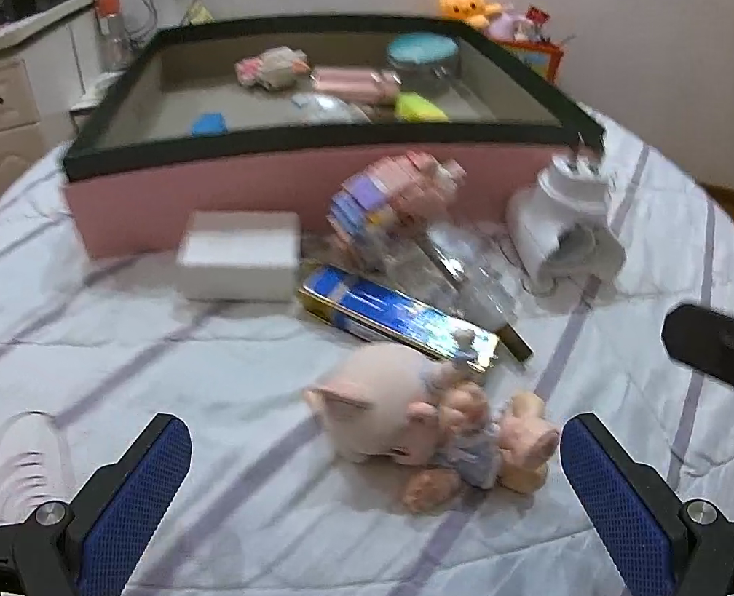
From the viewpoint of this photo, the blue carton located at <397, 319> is 17 cm away.
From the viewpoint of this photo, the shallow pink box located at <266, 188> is 20 cm away.
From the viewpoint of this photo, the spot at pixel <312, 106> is 22 cm away.
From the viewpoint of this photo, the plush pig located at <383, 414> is 12 cm away.
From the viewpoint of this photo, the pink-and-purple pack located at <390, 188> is 17 cm away.
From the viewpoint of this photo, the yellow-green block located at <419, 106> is 28 cm away.
